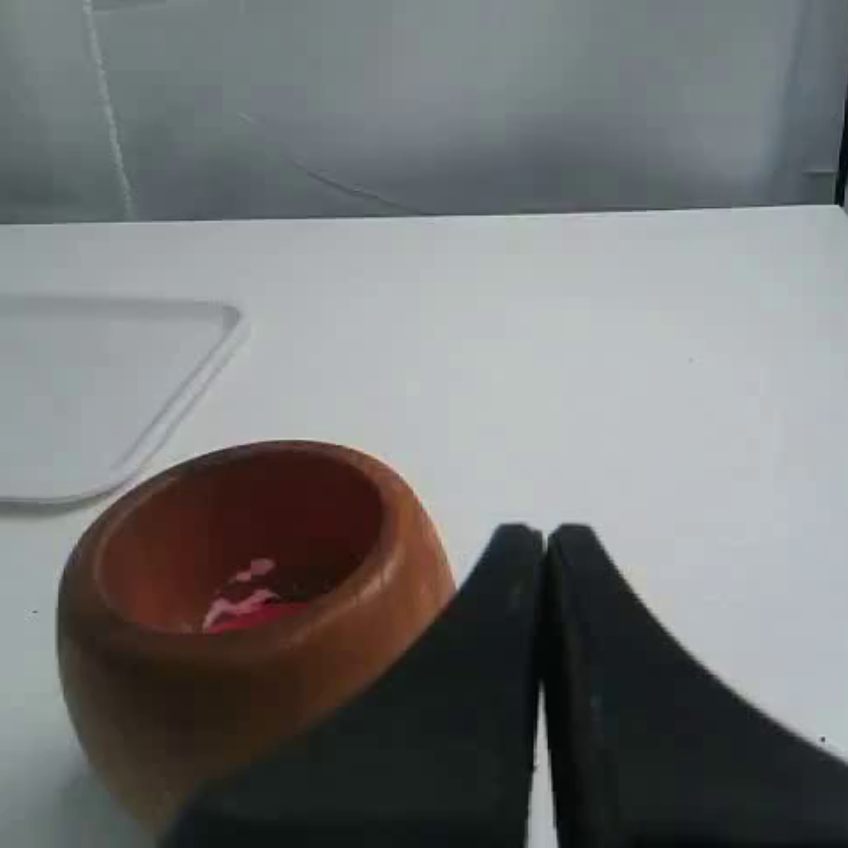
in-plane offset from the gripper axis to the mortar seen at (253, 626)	Left 7.0 centimeters, down 5.9 centimeters.
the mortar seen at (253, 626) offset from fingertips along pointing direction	8.5 centimeters.
